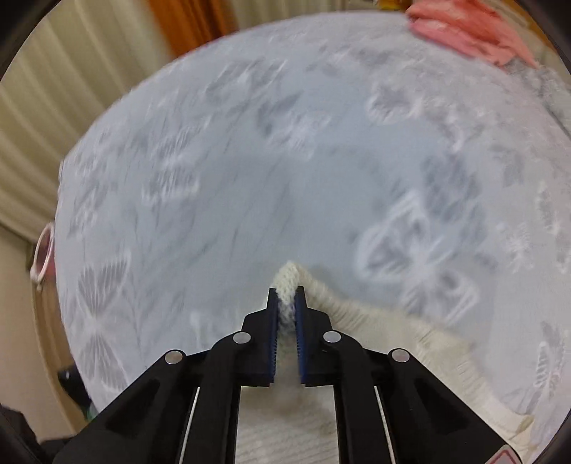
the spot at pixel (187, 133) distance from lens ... 22.6 centimetres
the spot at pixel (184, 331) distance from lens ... 14.6 centimetres
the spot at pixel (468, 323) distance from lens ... 12.2 centimetres
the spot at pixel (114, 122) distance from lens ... 29.0 centimetres
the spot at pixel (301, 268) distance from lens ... 15.1 centimetres
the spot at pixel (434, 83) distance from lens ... 24.1 centimetres
